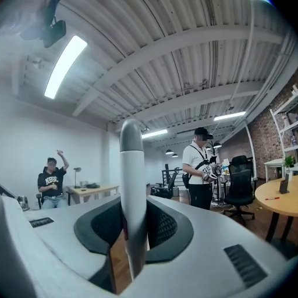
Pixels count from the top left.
The camera sees the point at (x=143, y=87) at a depth of 2.82 m.
Of the pair the point at (x=140, y=68) and the point at (x=153, y=144), the one farther out is the point at (x=153, y=144).
The point at (x=134, y=101) is at a depth of 3.52 m.
